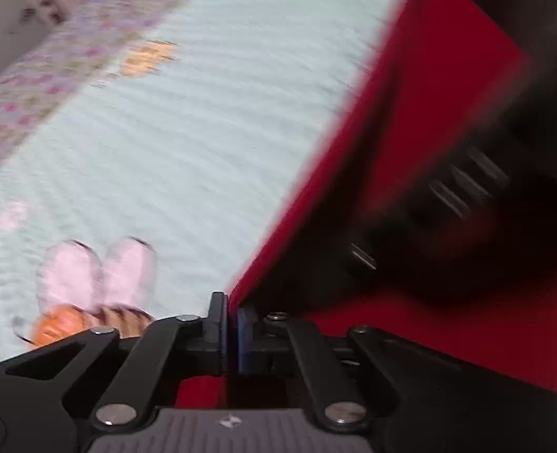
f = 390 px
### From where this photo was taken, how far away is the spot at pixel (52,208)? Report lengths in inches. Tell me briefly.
Somewhere near 12.6 inches.

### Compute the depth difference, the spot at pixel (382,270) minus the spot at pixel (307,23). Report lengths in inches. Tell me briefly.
Roughly -7.6 inches.

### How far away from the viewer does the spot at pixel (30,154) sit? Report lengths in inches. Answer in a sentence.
The spot at pixel (30,154) sits about 16.8 inches away.

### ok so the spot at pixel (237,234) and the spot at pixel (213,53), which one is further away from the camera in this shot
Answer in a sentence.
The spot at pixel (213,53) is further.

